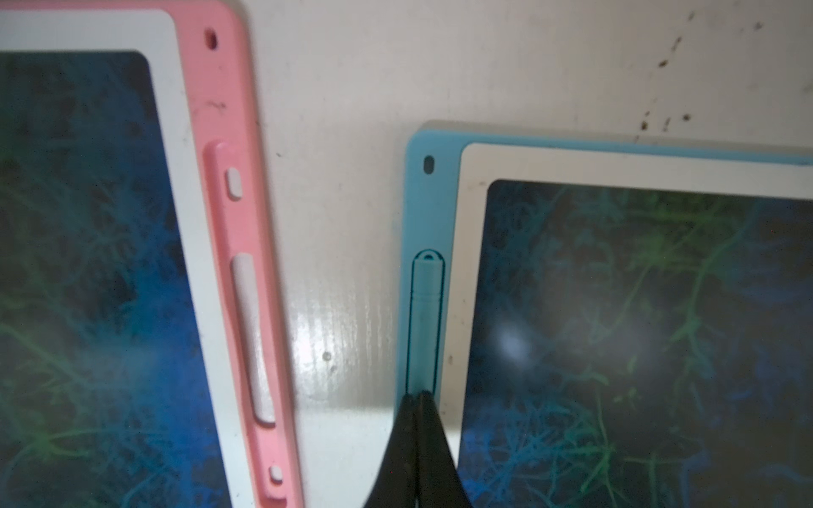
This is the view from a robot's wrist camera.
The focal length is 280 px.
Prompt: Along its longest axis, how long is the blue stylus at <426, 307>? Tell me briefly.
Response: Taking its longest dimension, the blue stylus at <426, 307> measures about 4.6cm.

Prompt: Planning a pinch grasp on the blue stylus at <426, 307>: how wide is it? Tell me briefly.
Response: From the image, the width of the blue stylus at <426, 307> is estimated at 1.0cm.

Prompt: How far from the camera would you say the blue stylus at <426, 307> is? Tell me briefly.
Response: The blue stylus at <426, 307> is at a depth of 9.1cm.

